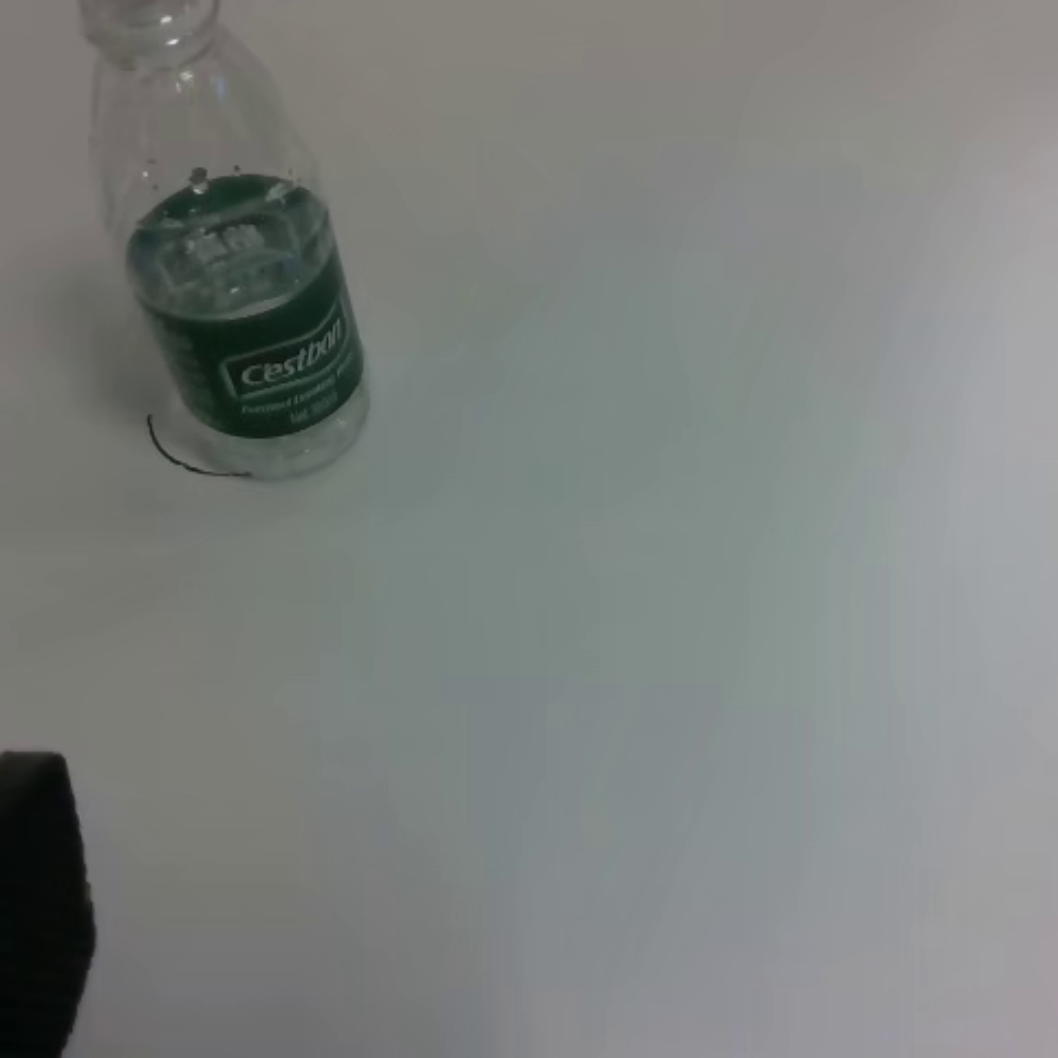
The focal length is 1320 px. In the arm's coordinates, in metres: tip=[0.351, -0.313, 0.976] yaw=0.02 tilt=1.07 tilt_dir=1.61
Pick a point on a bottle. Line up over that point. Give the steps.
Bottle: at (241, 309)
Going straight down, the gripper lands: below the image
Error right in the image: about -0.102 m
Error up in the image: about 0.234 m
Image right, in the arm's axes = (cos(yaw), sin(yaw)) = (cos(0.02), sin(0.02)) = (1.000, 0.020)
Image up, in the arm's axes = (-sin(yaw), cos(yaw)) = (-0.020, 1.000)
Move = error right * image right + error up * image up = -0.102 * (1.000, 0.020) + 0.234 * (-0.020, 1.000) = (-0.107, 0.232) m
New position = tip + move = (0.351, -0.313) + (-0.107, 0.232) = (0.244, -0.081) m
Length of the move = sqrt((-0.107)^2 + 0.232^2) = 0.255 m
Already lined up (within 0.02 m)? 0.255 >= 0.02, so no
